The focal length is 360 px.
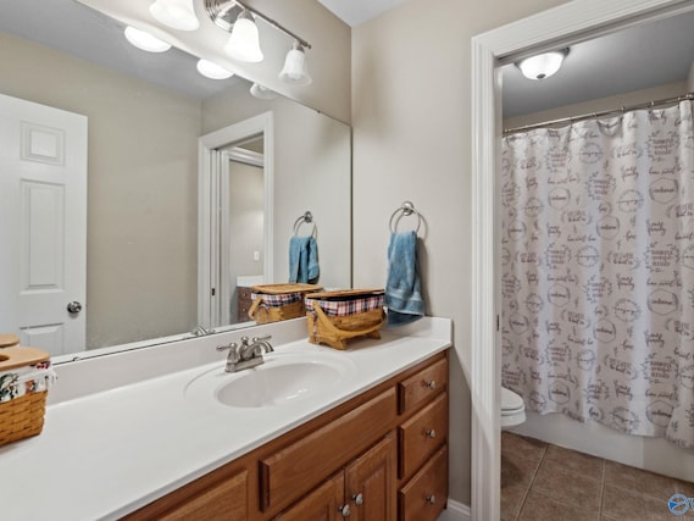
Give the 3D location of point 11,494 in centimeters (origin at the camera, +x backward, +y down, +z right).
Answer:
(-58, 36, -52)

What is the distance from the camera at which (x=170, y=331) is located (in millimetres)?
1204

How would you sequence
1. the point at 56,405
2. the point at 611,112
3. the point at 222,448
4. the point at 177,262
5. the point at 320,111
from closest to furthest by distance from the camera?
the point at 222,448
the point at 56,405
the point at 177,262
the point at 320,111
the point at 611,112

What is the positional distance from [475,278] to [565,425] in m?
1.47

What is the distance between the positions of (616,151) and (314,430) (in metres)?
2.24

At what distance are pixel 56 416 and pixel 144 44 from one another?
3.48 feet

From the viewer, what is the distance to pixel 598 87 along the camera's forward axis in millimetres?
2337

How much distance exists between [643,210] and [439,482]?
1.78 metres

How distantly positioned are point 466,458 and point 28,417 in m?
1.47

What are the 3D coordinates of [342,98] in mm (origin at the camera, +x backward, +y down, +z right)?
(-1844, -821, -23)

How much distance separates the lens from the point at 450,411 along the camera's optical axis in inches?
61.7

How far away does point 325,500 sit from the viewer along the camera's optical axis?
35.9 inches

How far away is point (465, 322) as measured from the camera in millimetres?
1527

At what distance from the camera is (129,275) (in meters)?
1.12

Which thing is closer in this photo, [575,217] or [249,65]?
[249,65]

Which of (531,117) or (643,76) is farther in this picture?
(531,117)

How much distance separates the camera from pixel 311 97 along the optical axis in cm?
168

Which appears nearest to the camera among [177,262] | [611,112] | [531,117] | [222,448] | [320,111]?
[222,448]

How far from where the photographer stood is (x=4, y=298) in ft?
2.99

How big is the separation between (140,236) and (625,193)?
2.38 meters

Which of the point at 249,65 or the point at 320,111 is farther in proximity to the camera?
the point at 320,111

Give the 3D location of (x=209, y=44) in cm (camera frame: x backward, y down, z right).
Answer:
(-129, -76, -48)

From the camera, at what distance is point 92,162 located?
1.03 metres
